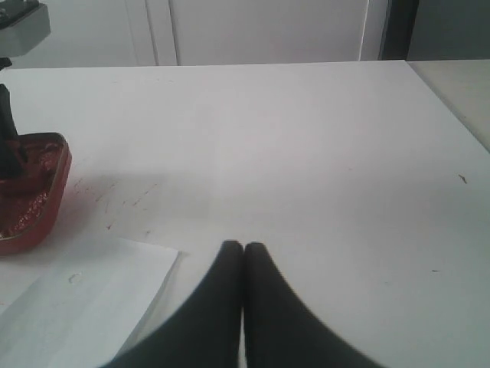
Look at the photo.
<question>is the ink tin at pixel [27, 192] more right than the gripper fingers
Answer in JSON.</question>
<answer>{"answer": false}</answer>
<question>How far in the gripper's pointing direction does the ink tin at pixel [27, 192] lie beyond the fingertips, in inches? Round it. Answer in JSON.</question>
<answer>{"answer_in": 10}</answer>
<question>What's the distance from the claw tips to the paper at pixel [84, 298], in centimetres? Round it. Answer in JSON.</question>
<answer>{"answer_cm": 24}</answer>
